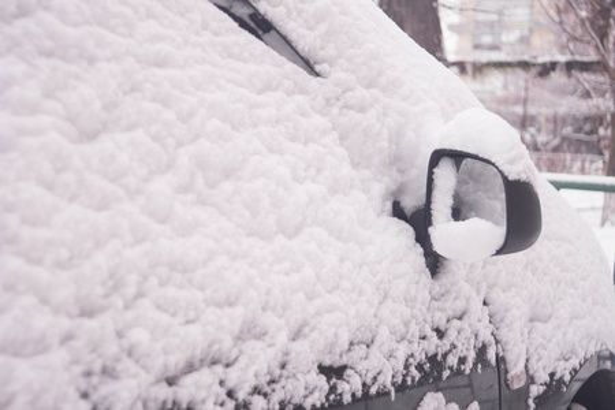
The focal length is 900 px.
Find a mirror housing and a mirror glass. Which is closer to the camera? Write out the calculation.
Mirror housing: at (514, 209), depth ≈ 146.3 cm
Mirror glass: at (466, 209), depth ≈ 160.9 cm
Depths: 146.3 < 160.9
Closer to the camera: mirror housing
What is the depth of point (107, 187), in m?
1.21
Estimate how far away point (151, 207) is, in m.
1.24
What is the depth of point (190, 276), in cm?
124.9
